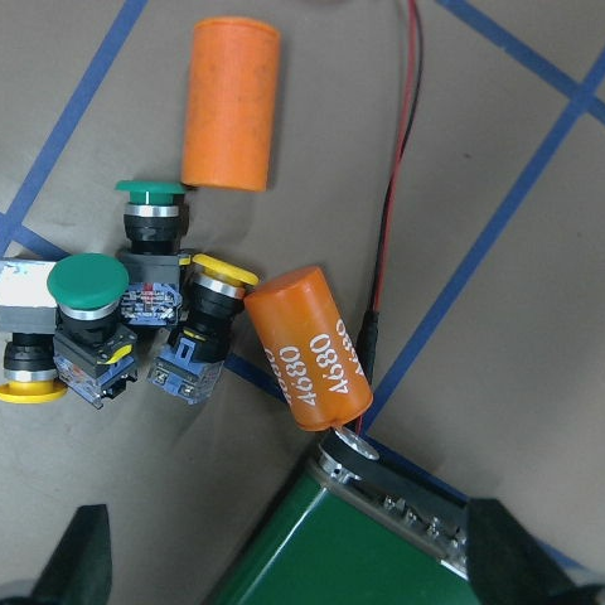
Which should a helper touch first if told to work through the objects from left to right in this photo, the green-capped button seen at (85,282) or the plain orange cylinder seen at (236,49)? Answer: the green-capped button
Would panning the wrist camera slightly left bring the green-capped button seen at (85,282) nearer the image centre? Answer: yes
